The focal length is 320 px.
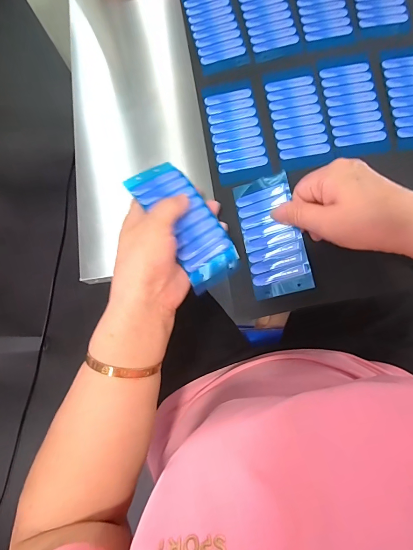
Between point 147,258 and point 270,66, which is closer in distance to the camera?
point 147,258

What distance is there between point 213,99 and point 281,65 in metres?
0.085

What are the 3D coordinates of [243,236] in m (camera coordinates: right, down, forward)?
(0.037, -0.038, 0.321)

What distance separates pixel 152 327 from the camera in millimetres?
255

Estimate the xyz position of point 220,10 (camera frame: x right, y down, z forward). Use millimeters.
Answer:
(16, -311, 377)

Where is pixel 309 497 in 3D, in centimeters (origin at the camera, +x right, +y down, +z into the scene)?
(5.5, 11.9, 17.2)

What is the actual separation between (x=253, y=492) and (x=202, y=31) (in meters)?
0.446

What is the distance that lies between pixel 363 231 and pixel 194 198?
14.8cm

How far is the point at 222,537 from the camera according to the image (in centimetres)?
16.0

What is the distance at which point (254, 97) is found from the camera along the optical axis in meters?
0.350

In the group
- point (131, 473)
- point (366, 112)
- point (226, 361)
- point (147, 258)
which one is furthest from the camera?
point (226, 361)

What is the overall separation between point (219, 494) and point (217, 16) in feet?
1.531

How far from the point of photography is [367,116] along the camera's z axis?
337mm

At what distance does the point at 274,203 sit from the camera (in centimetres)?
31.9

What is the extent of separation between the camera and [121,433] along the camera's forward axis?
0.256 metres

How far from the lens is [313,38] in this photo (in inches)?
14.21

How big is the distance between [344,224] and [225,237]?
0.103 metres

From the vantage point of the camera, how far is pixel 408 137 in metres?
0.328

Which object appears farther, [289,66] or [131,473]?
[289,66]

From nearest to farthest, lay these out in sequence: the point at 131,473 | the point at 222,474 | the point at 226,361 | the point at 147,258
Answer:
the point at 222,474
the point at 147,258
the point at 131,473
the point at 226,361

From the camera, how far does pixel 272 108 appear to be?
1.138 feet

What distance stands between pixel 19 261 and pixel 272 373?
95.8cm

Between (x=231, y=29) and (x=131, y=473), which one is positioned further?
(x=231, y=29)
